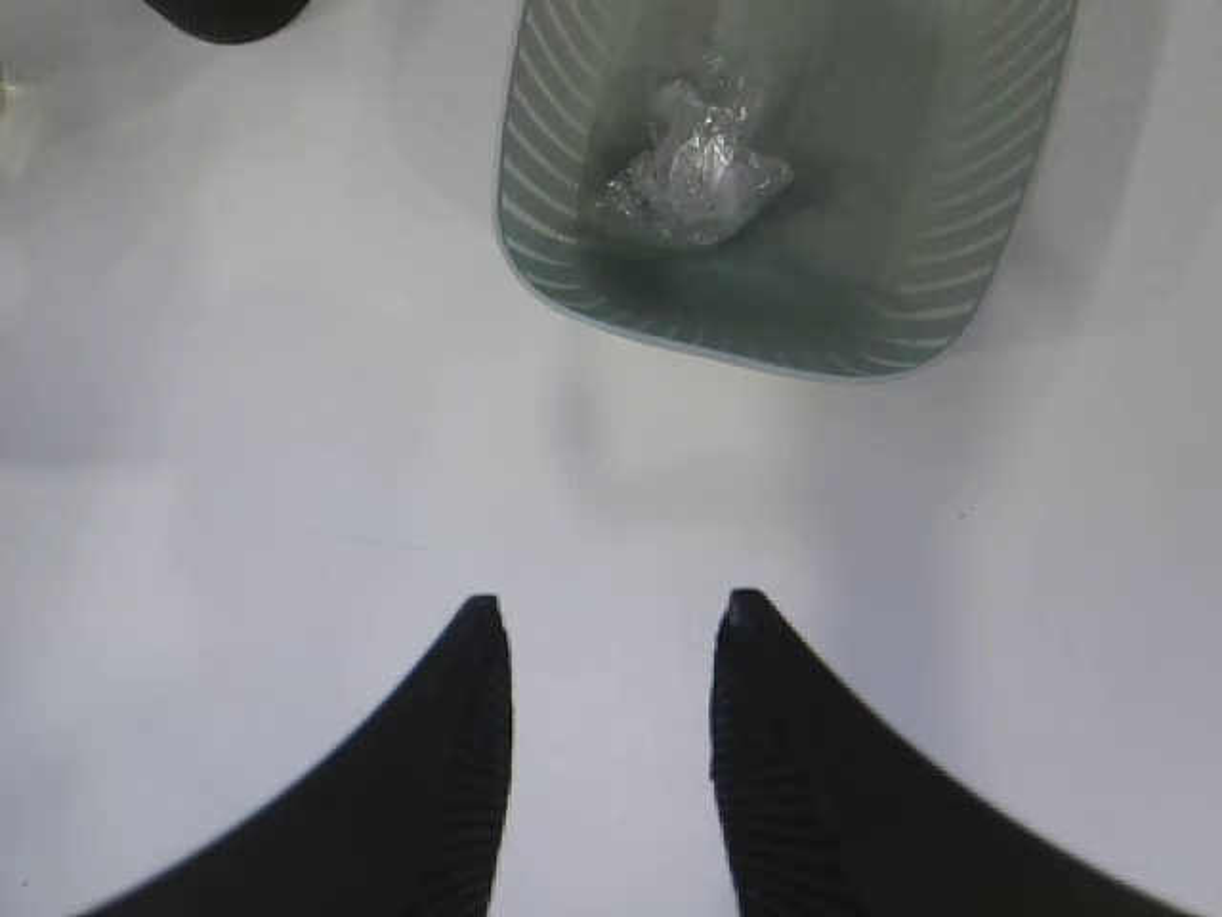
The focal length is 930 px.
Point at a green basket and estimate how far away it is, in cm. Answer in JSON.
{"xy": [764, 287], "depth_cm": 36.0}
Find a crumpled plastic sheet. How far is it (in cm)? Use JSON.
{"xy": [692, 170], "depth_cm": 32.8}
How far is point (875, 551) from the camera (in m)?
0.358
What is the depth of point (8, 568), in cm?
39.1
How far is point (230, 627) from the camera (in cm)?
38.2
